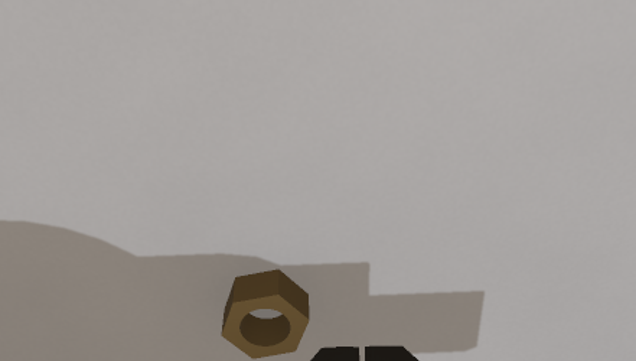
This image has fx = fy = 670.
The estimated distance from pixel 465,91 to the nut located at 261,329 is 5.2 centimeters.
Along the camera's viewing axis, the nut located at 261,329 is 11.4 centimeters out.
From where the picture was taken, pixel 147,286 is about 11.2 centimeters away.
